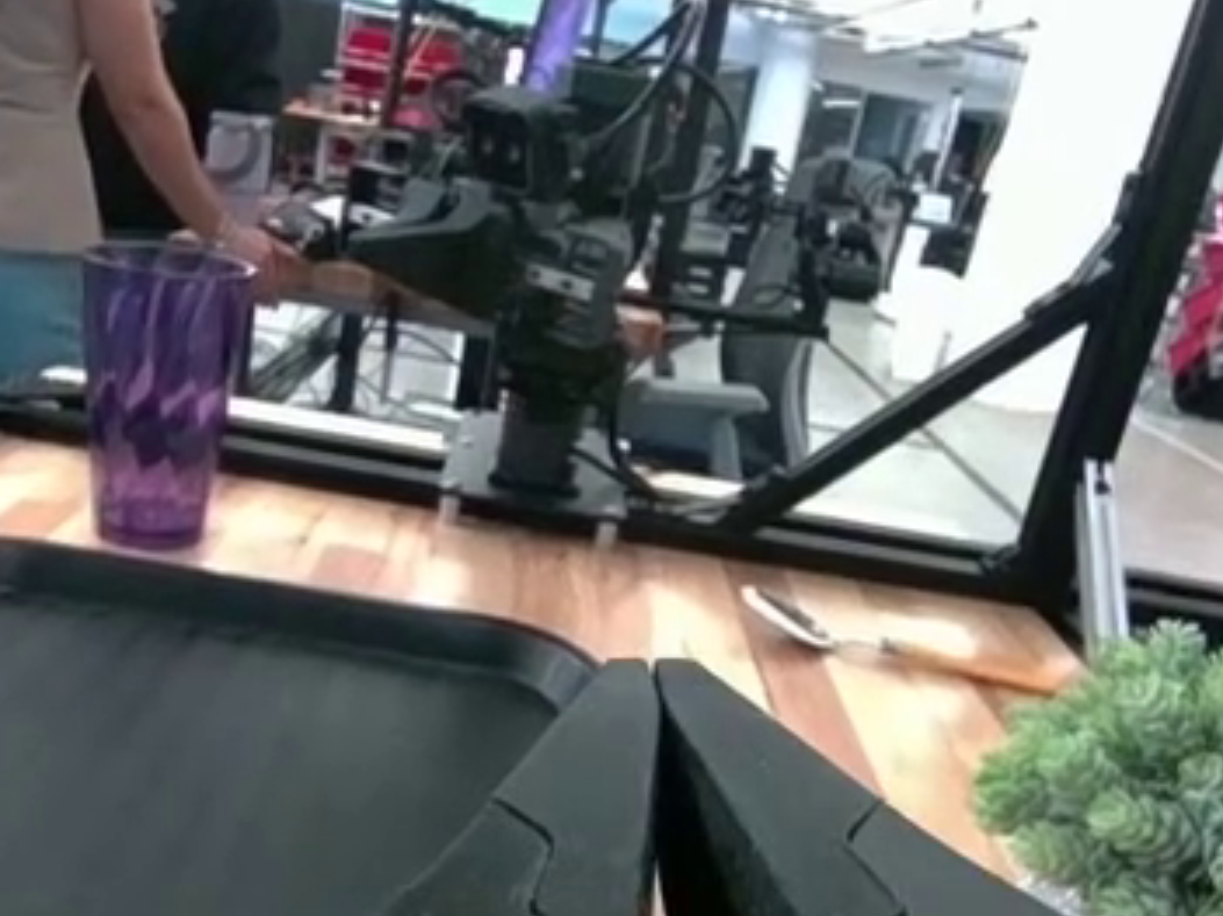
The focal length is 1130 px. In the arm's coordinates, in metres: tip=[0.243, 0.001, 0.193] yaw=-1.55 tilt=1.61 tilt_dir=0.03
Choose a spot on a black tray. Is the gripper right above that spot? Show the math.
Black tray: at (43, 740)
Spot straight below the gripper: below the image
Error right in the image ≈ -0.186 m
Error up in the image ≈ 0.298 m
Image right, in the arm's axes = (cos(yaw), sin(yaw)) = (cos(-1.55), sin(-1.55)) = (0.021, -1.000)
Image up, in the arm's axes = (-sin(yaw), cos(yaw)) = (1.000, 0.021)
Move = error right · image right + error up · image up = -0.186 · (0.021, -1.000) + 0.298 · (1.000, 0.021) = (0.294, 0.192) m
Target = tip + move = (0.243, 0.001) + (0.294, 0.192) = (0.537, 0.193) m
Length of the move = √(0.294² + 0.192²) = 0.351 m
Lined up (within 0.02 m)? 0.351 ≥ 0.02, so no
